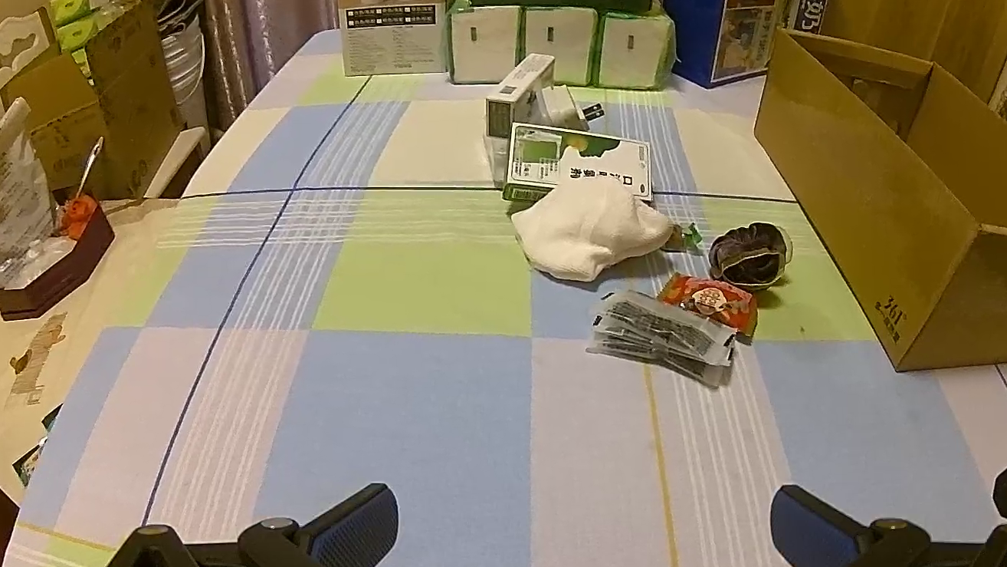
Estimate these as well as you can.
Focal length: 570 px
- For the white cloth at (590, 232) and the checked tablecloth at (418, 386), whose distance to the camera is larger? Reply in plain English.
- Out of the white cloth at (590, 232) and the checked tablecloth at (418, 386), the one further from the camera is the white cloth.
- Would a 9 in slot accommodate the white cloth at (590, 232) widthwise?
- Yep.
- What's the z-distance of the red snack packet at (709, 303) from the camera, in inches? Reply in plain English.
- The red snack packet at (709, 303) is at a depth of 14.7 in.
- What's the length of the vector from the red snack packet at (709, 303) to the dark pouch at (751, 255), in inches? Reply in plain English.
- The direct distance between the red snack packet at (709, 303) and the dark pouch at (751, 255) works out to 1.8 in.
